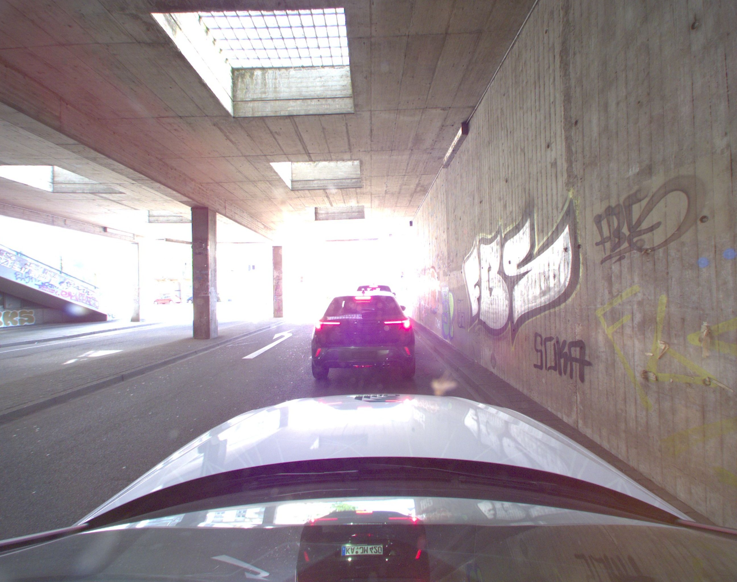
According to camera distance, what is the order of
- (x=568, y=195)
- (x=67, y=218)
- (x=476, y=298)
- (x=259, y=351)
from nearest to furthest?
(x=568, y=195)
(x=476, y=298)
(x=259, y=351)
(x=67, y=218)

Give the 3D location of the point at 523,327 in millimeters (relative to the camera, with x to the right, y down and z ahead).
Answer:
(2052, 520, 3770)

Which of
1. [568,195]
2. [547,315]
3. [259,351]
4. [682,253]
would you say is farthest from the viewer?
[259,351]

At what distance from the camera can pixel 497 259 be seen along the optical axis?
452 centimetres

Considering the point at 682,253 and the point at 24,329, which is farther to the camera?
the point at 24,329

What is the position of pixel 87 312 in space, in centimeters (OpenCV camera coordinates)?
(-1571, 124, 1512)

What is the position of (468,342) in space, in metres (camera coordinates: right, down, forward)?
(2.04, 1.12, 5.93)

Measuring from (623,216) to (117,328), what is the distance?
59.3ft

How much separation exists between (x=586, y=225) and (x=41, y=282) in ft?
64.6

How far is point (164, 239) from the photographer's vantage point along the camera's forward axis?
16.5 metres

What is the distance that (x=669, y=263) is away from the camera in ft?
6.27

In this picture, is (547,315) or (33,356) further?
(33,356)

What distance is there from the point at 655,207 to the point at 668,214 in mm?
99

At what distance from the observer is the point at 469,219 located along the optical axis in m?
5.77

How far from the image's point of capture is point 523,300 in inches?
148

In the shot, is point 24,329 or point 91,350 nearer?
point 91,350

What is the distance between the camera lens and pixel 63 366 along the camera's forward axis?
229 inches

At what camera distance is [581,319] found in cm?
271

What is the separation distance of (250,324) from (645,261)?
41.8 feet

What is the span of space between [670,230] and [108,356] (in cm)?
946

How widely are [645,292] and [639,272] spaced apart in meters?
0.16

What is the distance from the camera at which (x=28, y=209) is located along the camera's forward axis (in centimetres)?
1067

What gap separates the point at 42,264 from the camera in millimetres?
14117
